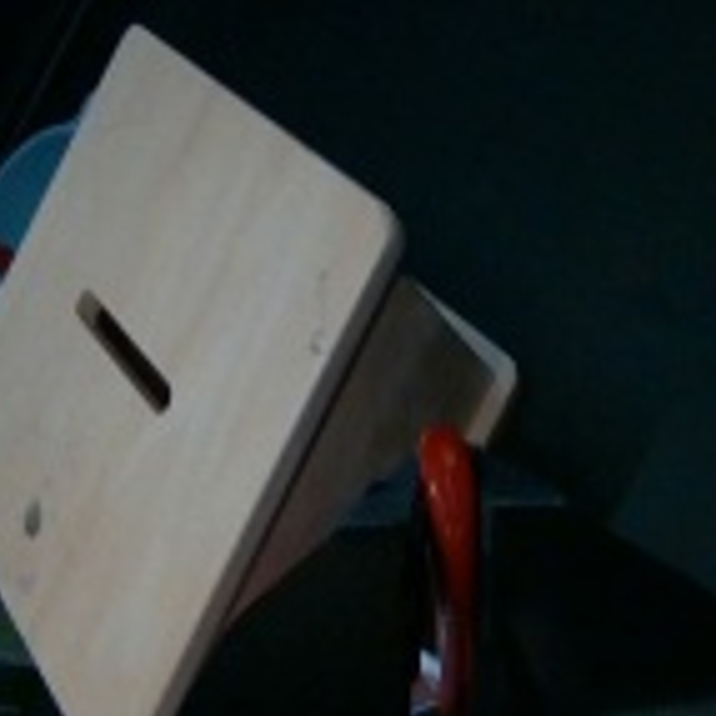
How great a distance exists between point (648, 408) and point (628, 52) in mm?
116

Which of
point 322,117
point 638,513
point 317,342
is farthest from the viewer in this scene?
point 322,117

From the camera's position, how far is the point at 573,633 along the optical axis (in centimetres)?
8.2

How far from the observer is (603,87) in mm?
325

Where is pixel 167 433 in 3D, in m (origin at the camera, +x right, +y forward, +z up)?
(-0.059, 0.248, -0.018)

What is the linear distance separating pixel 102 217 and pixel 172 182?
0.108 feet

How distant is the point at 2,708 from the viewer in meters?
0.398

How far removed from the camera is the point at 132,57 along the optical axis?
306 mm

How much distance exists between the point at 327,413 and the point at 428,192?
0.480 feet

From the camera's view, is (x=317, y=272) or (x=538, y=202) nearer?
(x=317, y=272)

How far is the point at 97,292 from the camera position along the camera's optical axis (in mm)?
282

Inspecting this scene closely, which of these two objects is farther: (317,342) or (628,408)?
(628,408)

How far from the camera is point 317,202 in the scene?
0.239 meters

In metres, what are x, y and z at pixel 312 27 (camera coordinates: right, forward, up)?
(-0.024, 0.425, 0.131)

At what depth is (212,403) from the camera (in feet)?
0.790

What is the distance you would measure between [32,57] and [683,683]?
552mm

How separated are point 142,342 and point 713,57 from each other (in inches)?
9.03

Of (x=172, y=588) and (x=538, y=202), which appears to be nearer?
(x=172, y=588)

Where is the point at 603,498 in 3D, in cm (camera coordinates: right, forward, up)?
(9.0, 28.2, -3.9)

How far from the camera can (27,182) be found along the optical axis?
440mm

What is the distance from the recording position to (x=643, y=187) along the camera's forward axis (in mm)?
305

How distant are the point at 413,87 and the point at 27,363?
197mm

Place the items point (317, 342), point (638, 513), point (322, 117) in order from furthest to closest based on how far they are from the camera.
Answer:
point (322, 117) > point (638, 513) > point (317, 342)
